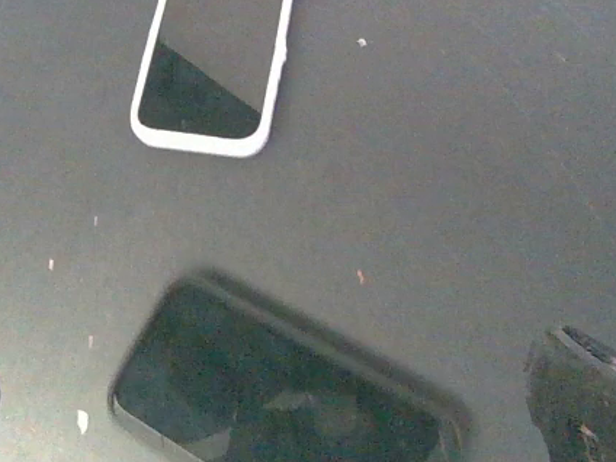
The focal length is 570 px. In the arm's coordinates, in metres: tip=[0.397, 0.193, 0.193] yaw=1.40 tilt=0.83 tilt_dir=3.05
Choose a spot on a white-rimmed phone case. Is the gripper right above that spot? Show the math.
White-rimmed phone case: pixel (153, 137)
Spot straight below the gripper: (296, 375)
Gap right in the picture ≈ -0.073 m
Gap up in the picture ≈ 0.120 m
Picture right, in the arm's axes = (cos(yaw), sin(yaw)) = (cos(1.40), sin(1.40)) = (0.170, 0.985)
Picture up, in the arm's axes = (-sin(yaw), cos(yaw)) = (-0.985, 0.170)
Move = gap right × picture right + gap up × picture up = -0.073 × (0.170, 0.985) + 0.120 × (-0.985, 0.170) = (-0.131, -0.052) m
Goal = tip + move = (0.397, 0.193) + (-0.131, -0.052) = (0.266, 0.141) m
Length of the move = √((-0.131)² + (-0.052)²) = 0.141 m
Lined up (within 0.02 m)? 0.141 ≥ 0.02, so no
